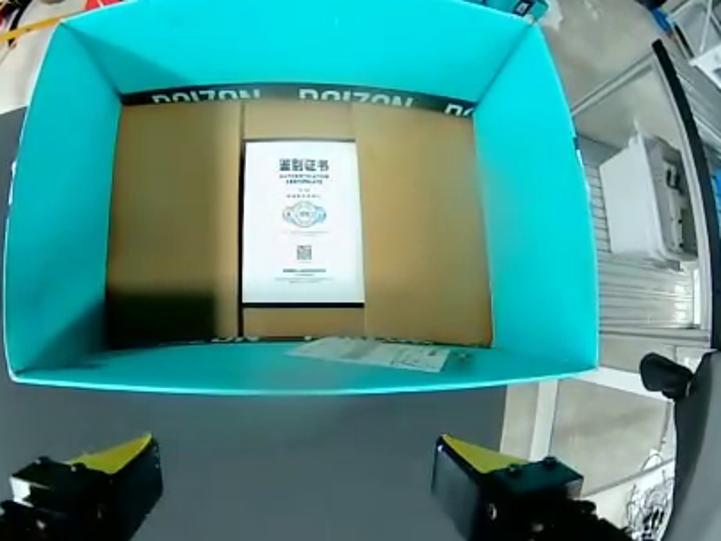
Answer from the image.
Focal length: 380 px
Of the spot at pixel x=606, y=374 and the teal shoebox near x=57, y=209, the shallower in depth is the teal shoebox near x=57, y=209.
Of the two, the spot at pixel x=550, y=234 and the spot at pixel x=486, y=198, the farther is the spot at pixel x=486, y=198.
The camera sees the spot at pixel x=453, y=11 at a depth of 246mm.
In this photo, of the spot at pixel x=447, y=31 and the spot at pixel x=397, y=488, the more distant one is the spot at pixel x=397, y=488.
